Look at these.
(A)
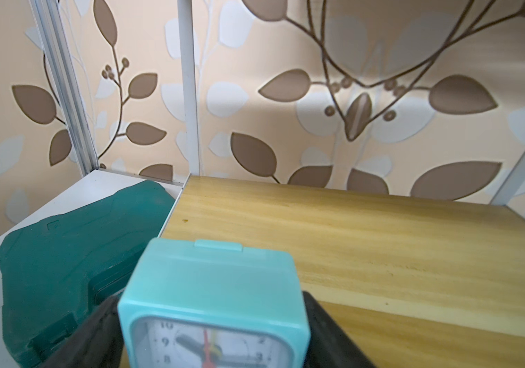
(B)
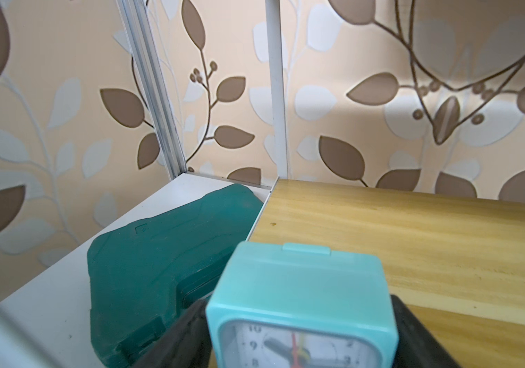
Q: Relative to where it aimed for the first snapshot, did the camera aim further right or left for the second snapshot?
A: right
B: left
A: B
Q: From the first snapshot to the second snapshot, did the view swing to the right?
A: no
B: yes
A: A
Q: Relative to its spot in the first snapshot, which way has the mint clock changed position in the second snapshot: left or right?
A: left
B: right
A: B
